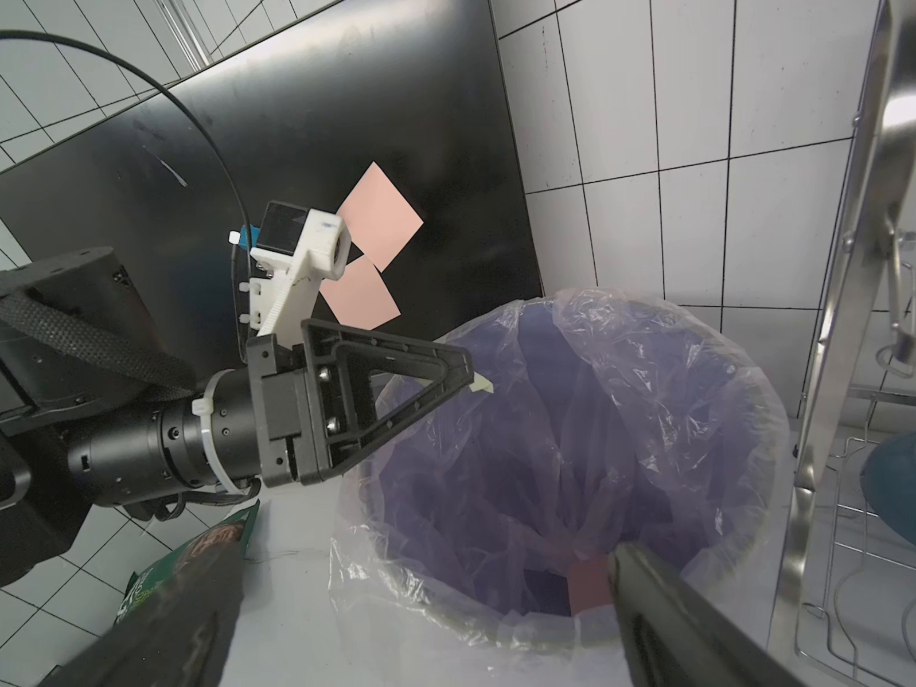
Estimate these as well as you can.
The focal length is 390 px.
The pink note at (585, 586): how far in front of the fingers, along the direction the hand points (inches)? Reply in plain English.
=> The pink note at (585, 586) lies ahead of the gripper tips, along the gripper axis, by 6.2 inches.
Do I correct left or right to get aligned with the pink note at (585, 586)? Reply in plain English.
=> From the hand's current position, the pink note at (585, 586) is to the right.
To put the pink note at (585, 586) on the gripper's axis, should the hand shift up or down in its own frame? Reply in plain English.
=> In the gripper's own frame, the vertical direction toward the pink note at (585, 586) is down.
